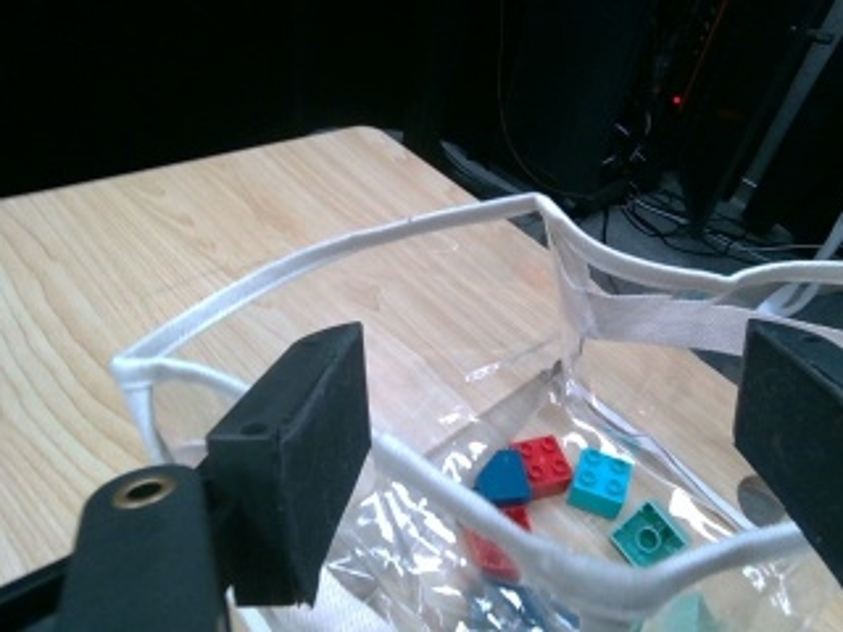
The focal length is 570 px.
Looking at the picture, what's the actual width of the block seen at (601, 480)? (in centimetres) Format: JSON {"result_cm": 3.0}
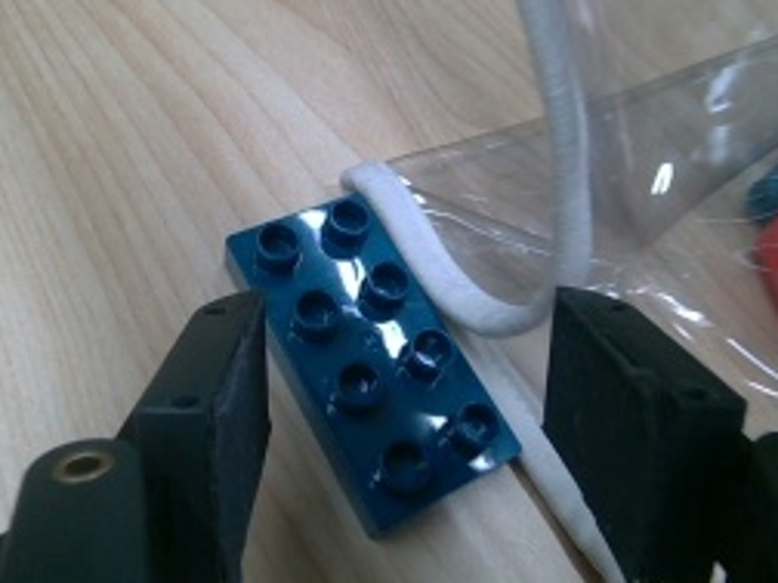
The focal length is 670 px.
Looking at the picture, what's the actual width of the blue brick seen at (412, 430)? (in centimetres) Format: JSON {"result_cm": 3.1}
